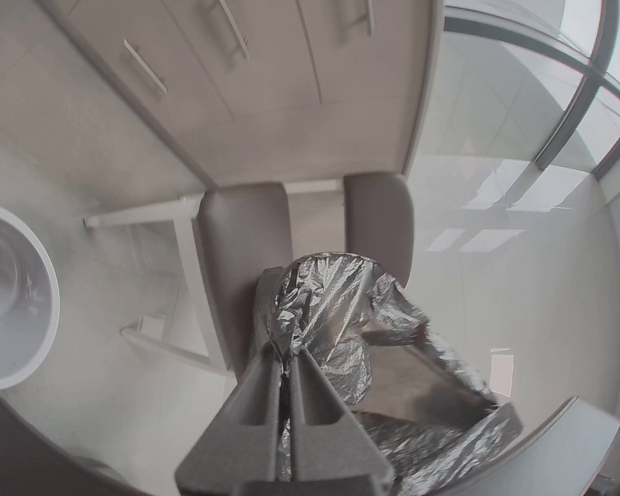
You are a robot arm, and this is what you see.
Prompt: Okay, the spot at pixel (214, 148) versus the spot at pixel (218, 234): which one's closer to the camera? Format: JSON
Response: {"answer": "spot at pixel (218, 234)"}

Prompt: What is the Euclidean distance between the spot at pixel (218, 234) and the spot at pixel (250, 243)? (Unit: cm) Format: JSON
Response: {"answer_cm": 8.0}

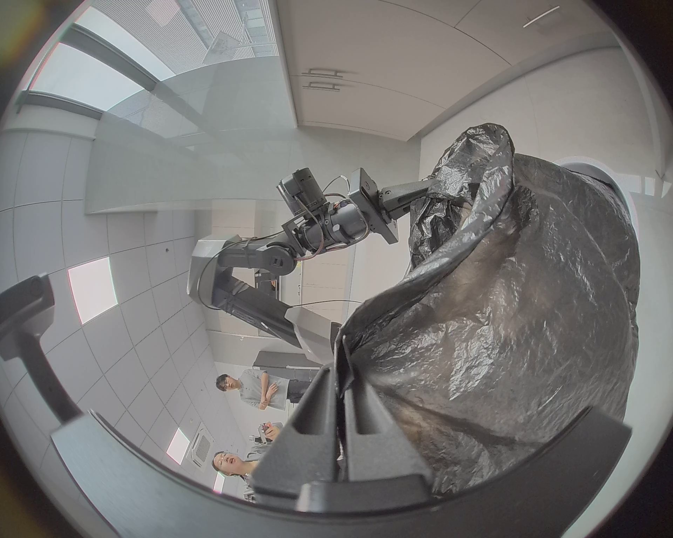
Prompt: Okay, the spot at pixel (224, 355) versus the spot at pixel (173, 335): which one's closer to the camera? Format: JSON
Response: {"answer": "spot at pixel (173, 335)"}

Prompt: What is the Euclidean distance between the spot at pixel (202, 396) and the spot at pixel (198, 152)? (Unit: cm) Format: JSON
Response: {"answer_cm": 389.7}

